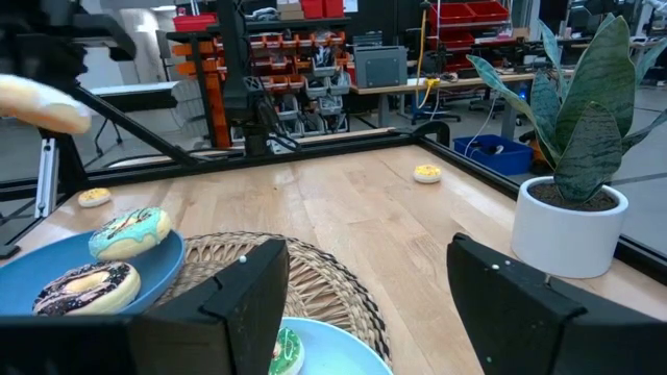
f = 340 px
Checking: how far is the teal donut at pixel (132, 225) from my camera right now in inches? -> 14.1 in, roughly.
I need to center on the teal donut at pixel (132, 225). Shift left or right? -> Easy: left.
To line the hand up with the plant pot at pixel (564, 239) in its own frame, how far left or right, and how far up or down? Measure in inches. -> It's 8.3 in to the right and 4.1 in down.
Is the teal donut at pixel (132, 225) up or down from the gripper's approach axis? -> Move down.
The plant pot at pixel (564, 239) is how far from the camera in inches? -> Close to 12.9 in.
